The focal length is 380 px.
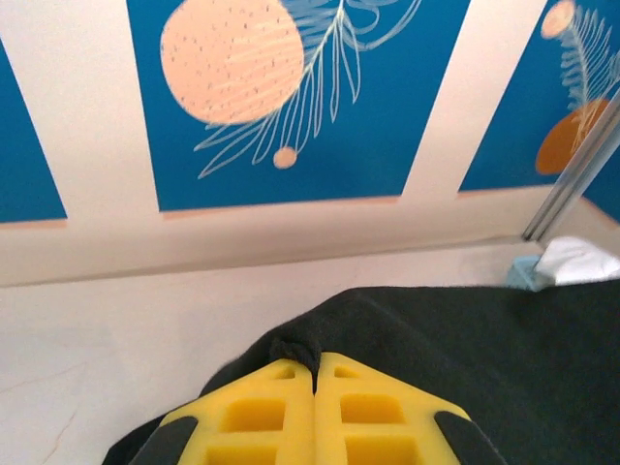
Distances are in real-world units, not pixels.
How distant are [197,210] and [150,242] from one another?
95 millimetres

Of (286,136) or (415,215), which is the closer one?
(286,136)

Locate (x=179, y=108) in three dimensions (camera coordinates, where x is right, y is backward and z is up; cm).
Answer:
(-16.6, -48.0, 15.7)

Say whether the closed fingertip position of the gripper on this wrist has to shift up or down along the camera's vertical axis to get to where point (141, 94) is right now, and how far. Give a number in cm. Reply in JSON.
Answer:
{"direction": "up", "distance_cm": 20.1}

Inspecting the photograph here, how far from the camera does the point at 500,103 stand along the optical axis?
619mm

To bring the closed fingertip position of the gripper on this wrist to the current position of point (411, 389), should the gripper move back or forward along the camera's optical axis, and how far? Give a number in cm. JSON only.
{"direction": "back", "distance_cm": 2.1}

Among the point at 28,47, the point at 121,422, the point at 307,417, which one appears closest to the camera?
the point at 307,417

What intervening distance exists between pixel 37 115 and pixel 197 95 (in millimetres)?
184

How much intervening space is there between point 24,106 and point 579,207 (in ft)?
3.194

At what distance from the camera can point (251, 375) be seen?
0.079 metres

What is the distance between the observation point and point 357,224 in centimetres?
71.7

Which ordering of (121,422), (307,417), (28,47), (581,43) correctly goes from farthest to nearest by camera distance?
(581,43), (121,422), (28,47), (307,417)

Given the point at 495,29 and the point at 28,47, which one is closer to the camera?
the point at 28,47

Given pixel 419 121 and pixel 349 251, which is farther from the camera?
pixel 349 251

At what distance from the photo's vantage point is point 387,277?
717mm

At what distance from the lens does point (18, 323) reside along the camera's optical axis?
0.545 m

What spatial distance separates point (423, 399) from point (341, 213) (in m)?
0.621

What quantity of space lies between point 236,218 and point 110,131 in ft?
0.739

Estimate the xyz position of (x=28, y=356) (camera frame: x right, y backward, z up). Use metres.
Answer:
(-0.383, -0.512, -0.170)

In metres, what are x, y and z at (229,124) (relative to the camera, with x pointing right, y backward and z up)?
(-0.110, -0.513, 0.145)

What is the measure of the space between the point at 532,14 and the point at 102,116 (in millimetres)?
593

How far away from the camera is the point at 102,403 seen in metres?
0.481

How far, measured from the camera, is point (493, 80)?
0.585 m

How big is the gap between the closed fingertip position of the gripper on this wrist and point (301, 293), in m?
0.571

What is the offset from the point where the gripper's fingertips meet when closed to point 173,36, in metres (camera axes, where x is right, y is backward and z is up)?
(-0.155, -0.331, 0.255)

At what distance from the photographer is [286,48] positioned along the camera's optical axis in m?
0.468

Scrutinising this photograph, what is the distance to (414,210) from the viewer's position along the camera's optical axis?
736 millimetres
